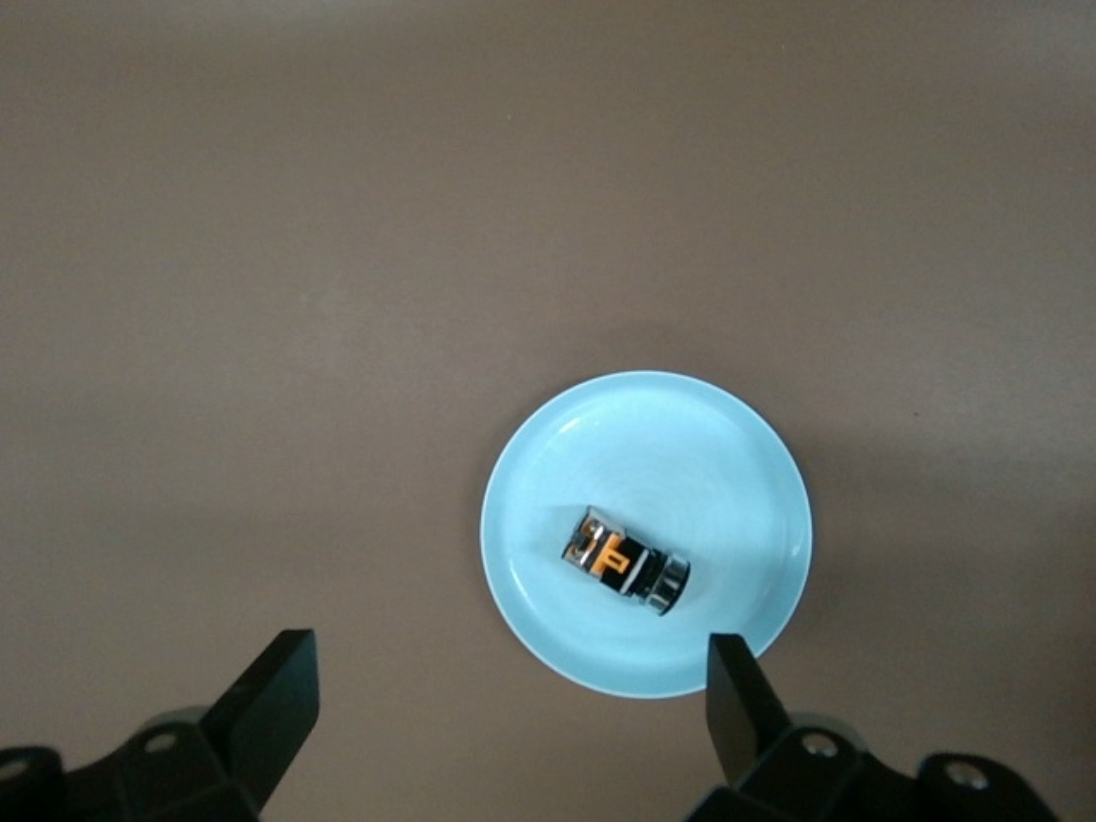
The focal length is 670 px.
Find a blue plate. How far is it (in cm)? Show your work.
Pixel: (656, 449)
Edge pixels: (482, 534), (810, 534)
Apparent span = 810 - 482 = 328 px
Physical span: about 18.6 cm
Depth = focal length * physical span / apparent span = 670 * 18.6 / 328 = 38.0 cm
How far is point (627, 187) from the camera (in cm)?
39.0
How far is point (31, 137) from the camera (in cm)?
41.8
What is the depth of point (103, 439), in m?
0.42
